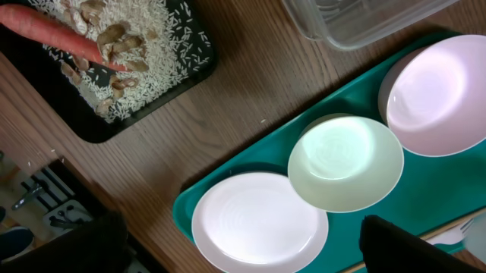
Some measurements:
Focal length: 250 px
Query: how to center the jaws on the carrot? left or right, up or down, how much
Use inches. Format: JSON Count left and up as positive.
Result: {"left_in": 8.7, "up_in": 2.7}
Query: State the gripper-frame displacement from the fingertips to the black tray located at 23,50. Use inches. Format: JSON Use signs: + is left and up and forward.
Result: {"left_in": 9.7, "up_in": 1.6, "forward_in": 8.5}
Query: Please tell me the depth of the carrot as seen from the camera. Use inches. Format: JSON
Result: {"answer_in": 9.7}
